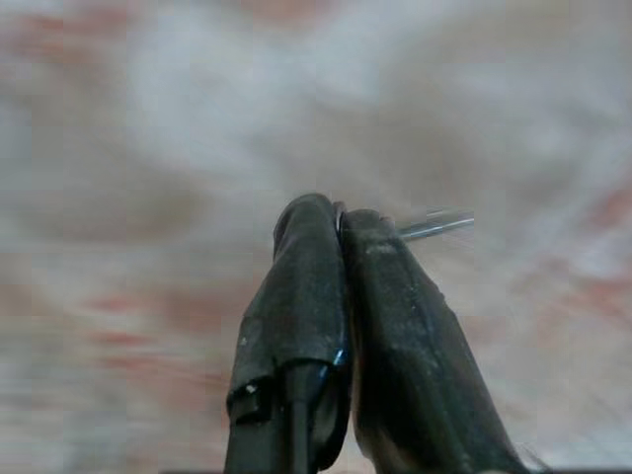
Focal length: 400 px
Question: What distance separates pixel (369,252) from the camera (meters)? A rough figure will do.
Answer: Pixel (369,252) sits about 0.07 meters away.

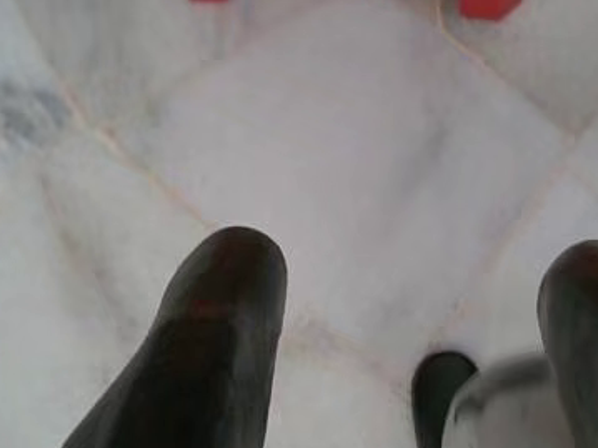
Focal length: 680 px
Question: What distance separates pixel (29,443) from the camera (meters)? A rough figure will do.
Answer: Pixel (29,443) sits about 0.64 meters away.

